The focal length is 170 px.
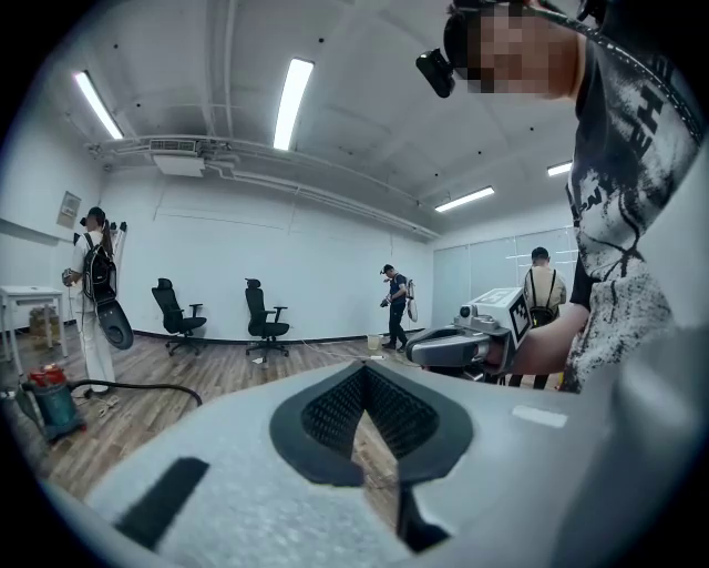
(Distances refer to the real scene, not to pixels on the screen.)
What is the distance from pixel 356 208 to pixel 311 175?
1.060 m

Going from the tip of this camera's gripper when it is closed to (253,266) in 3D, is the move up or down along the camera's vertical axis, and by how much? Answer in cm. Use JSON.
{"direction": "up", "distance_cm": 34.0}

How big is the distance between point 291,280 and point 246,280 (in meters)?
0.820

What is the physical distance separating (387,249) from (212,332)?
4013 mm

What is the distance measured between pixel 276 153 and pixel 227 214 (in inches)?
52.86

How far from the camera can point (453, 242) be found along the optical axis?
4.091 meters

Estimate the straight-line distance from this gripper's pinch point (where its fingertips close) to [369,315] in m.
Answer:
3.716

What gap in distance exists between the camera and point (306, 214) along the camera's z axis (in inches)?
122.67

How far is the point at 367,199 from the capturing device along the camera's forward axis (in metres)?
3.418

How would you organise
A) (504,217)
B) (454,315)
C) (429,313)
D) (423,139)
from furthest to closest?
(429,313)
(454,315)
(504,217)
(423,139)

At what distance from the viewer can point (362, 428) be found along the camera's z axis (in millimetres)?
1082

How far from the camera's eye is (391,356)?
8.862ft

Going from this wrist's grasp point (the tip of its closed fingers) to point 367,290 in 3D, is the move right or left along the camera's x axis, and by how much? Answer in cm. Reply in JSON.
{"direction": "right", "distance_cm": 18.9}

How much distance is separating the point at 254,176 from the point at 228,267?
5.065ft

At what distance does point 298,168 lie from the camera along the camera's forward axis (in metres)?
2.665

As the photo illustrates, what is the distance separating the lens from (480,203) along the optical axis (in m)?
3.414

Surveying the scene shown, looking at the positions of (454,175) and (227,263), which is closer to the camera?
(227,263)

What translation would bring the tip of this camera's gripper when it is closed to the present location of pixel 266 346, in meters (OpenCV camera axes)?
(-1.458, 0.946, 2.254)

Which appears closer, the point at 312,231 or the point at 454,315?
the point at 312,231

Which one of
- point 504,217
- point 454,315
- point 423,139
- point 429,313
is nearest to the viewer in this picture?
point 423,139

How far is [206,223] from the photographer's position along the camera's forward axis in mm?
2210

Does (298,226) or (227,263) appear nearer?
(227,263)

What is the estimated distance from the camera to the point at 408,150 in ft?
8.581

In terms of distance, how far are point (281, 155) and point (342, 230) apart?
1.842 m

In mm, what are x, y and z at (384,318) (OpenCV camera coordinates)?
(640, 861, 3976)

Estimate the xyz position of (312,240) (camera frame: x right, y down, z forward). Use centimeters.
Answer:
(-89.2, -84.8, 317.5)

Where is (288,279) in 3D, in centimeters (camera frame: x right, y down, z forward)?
(-127.0, -7.9, 292.0)
